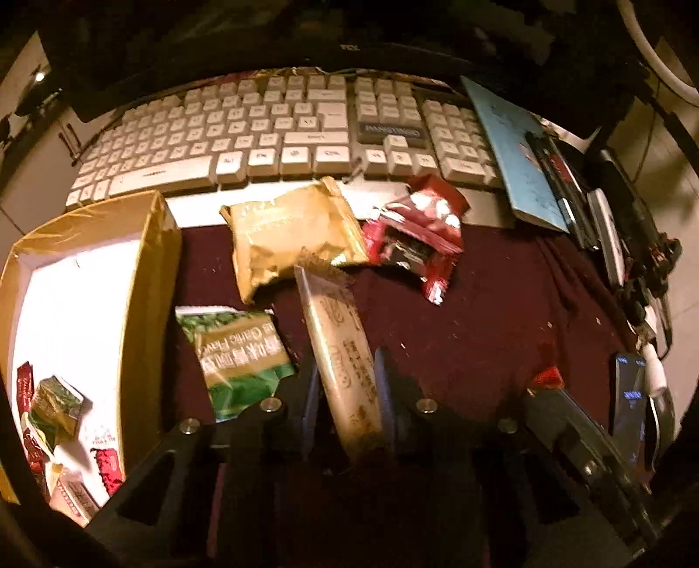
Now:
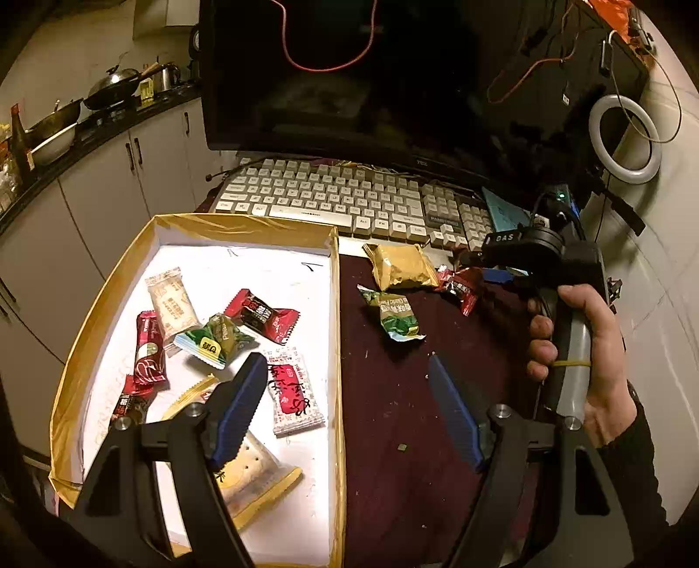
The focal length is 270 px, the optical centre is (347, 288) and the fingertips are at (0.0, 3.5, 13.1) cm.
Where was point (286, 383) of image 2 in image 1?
[111, 479]
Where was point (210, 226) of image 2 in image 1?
[51, 239]
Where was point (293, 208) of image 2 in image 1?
[136, 172]
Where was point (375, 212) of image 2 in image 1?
[254, 139]
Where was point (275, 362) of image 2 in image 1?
[100, 444]
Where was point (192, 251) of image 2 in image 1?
[52, 270]
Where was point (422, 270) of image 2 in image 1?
[326, 236]
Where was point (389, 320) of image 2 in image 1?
[221, 392]
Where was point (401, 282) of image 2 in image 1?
[280, 275]
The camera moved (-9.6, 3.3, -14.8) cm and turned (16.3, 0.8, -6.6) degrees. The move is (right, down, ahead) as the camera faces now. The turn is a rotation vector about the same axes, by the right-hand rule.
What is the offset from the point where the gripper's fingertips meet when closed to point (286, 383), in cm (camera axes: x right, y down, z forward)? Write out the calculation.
Match in image 1: (111, 479)
Lens distortion: too large to triangulate
Depth ≈ 18.7 cm
Right of the camera ≈ -4.5 cm
Down from the camera ≈ 7.0 cm
From the fingertips = (right, down, depth) - fingertips = (-4.5, 7.0, 18.7) - (0.0, 3.5, 13.1) = (-4.5, 3.5, 5.6) cm
Between the fingers? no
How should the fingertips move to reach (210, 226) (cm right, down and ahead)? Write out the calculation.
Match in image 1: (51, 239)
Lens distortion: too large to triangulate
Depth ≈ 27.3 cm
Right of the camera ≈ -15.5 cm
Down from the camera ≈ -7.1 cm
From the fingertips = (right, down, depth) - fingertips = (-15.5, -7.1, 27.3) - (0.0, 3.5, 13.1) = (-15.5, -10.6, 14.2) cm
Between the fingers? no
